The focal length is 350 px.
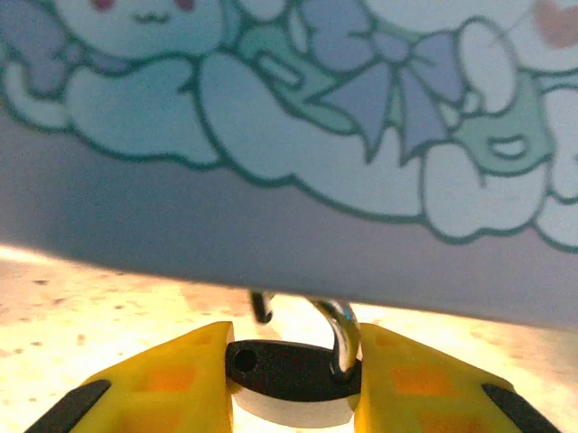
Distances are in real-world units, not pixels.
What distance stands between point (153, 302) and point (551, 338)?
0.588ft

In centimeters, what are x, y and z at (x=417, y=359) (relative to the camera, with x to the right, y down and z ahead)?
(2.6, 2.9, 7.1)

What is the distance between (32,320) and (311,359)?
8.8 cm

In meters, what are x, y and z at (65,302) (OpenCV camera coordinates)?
(-0.070, 0.027, 0.108)

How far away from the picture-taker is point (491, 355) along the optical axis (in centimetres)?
15.7

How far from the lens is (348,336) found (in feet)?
0.23

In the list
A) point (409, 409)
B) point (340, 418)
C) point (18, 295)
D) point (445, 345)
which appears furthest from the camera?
point (445, 345)

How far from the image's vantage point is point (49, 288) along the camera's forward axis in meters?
0.11

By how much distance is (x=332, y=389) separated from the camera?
0.247 feet

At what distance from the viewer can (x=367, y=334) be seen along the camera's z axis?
82 millimetres

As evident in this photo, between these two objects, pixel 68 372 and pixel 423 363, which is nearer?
pixel 423 363

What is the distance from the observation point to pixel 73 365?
111 millimetres

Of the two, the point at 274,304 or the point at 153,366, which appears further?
the point at 274,304

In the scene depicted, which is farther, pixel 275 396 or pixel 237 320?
pixel 237 320

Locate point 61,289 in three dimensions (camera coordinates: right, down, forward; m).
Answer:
(-0.070, 0.023, 0.108)

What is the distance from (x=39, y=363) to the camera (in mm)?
108

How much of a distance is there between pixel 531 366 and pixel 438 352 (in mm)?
130

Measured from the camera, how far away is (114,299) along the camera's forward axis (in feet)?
0.37

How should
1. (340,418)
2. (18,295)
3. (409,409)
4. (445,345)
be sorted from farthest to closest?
(445,345), (18,295), (340,418), (409,409)

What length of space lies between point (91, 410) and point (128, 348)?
2.53 inches

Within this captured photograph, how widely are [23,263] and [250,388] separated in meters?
0.08

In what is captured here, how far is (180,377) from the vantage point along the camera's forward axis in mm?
66

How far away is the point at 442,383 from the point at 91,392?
2.46 inches
